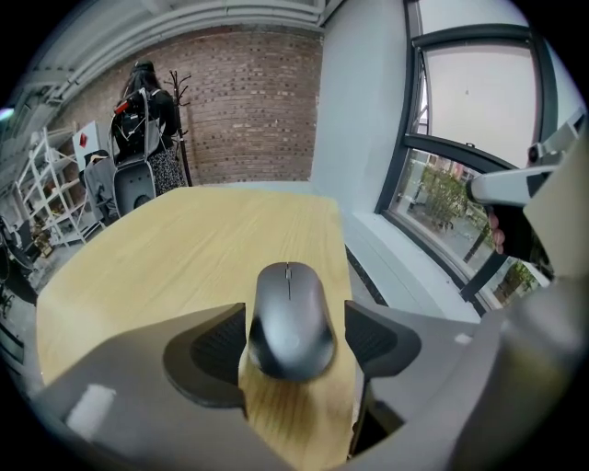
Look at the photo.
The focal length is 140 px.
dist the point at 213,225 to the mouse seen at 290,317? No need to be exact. ~0.22 metres.
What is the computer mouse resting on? A wooden tabletop
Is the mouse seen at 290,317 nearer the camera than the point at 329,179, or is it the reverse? The mouse seen at 290,317.
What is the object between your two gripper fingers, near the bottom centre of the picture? It is a dark grey computer mouse.
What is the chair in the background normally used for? Sitting on
